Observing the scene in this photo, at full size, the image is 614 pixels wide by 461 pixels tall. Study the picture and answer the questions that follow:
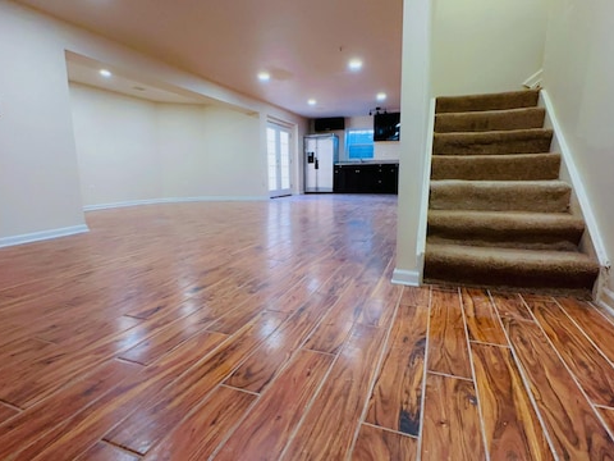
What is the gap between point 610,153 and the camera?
5.37 ft

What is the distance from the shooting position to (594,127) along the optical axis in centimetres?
182

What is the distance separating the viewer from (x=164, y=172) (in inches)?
298

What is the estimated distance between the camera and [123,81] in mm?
5564

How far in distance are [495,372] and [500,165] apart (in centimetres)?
172

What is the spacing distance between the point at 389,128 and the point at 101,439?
9338mm

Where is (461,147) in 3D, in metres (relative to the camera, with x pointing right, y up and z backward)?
(1.19, 0.64, -2.63)

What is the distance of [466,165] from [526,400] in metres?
1.84

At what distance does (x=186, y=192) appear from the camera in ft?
25.8

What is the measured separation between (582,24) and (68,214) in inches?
181

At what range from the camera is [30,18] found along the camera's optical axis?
3.05 meters

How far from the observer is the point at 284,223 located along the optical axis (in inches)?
170

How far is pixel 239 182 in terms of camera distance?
781 centimetres

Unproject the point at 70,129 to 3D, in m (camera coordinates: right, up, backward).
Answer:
(-2.48, 1.05, -3.47)

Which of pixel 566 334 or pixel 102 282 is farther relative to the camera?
pixel 102 282

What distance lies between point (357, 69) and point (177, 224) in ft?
11.7

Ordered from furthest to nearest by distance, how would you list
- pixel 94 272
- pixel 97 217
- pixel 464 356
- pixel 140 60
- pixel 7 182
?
pixel 97 217, pixel 140 60, pixel 7 182, pixel 94 272, pixel 464 356

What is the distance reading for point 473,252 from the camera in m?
1.88

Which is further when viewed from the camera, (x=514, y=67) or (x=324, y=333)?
(x=514, y=67)

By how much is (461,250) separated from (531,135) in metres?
1.16

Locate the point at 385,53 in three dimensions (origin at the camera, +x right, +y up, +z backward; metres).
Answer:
(1.03, 2.34, -4.44)

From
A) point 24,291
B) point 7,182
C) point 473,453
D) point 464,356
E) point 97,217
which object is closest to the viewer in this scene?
point 473,453

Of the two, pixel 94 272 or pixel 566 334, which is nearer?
pixel 566 334
